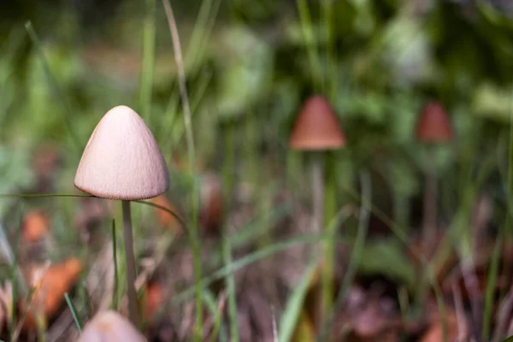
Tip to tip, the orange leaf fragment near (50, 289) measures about 0.03 m.
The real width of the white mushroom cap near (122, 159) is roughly 0.02 m.
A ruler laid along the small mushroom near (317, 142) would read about 0.08 m.
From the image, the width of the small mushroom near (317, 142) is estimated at 0.02 m.
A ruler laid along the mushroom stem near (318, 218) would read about 0.07 m.
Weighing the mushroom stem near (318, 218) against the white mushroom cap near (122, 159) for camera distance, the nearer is the white mushroom cap.
